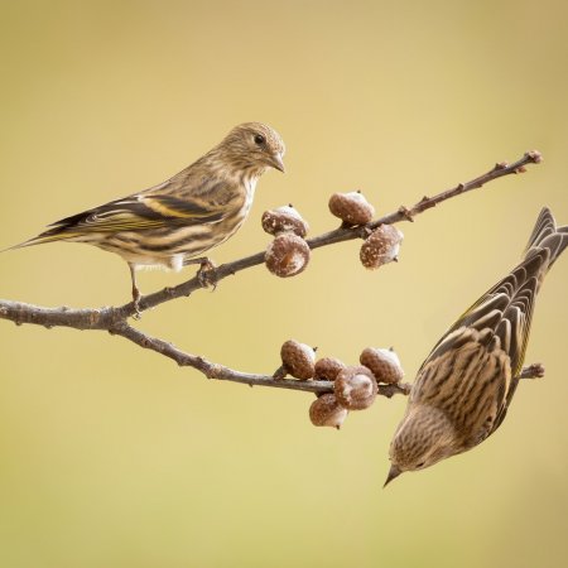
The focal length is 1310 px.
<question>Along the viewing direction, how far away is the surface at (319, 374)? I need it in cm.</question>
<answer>Roughly 55.9 cm.</answer>
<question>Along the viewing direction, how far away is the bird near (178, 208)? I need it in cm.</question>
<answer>Roughly 56.8 cm.</answer>
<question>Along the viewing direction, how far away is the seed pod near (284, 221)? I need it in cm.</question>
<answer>Roughly 51.8 cm.</answer>
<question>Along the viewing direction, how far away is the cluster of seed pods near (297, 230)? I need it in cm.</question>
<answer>Roughly 51.6 cm.</answer>
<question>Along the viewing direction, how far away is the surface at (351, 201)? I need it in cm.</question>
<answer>Roughly 51.3 cm.</answer>
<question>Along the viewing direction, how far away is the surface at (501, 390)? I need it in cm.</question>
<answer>Roughly 66.3 cm.</answer>
